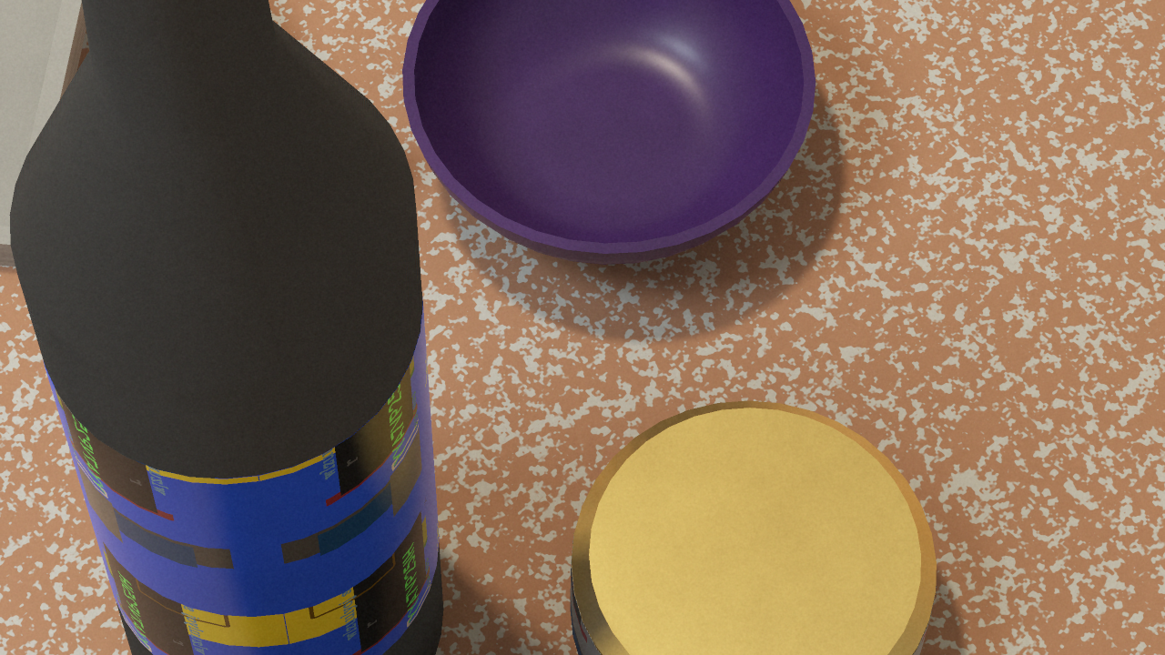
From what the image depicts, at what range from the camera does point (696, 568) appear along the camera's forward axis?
69.7 centimetres

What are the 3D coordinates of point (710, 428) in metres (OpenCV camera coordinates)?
(0.030, 0.024, 0.714)

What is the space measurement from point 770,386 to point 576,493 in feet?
0.188

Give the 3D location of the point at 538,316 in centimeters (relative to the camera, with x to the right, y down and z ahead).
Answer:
(-1.1, -0.3, 76.9)

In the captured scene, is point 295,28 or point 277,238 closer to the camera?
point 277,238

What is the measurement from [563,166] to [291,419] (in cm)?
23.5

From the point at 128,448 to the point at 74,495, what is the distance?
0.172 meters

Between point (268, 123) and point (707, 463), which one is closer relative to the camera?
point (268, 123)

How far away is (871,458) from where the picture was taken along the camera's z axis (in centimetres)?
71.1

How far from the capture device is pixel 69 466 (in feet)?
2.449

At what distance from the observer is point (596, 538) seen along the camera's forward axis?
2.297ft

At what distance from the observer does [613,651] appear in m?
0.689

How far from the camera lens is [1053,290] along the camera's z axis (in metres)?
0.774

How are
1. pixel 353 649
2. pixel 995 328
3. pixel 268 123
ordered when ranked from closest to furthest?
pixel 268 123 < pixel 353 649 < pixel 995 328

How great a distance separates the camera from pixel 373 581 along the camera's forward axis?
645mm

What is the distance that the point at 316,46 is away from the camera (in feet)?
2.652

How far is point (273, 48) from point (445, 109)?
10.45 inches
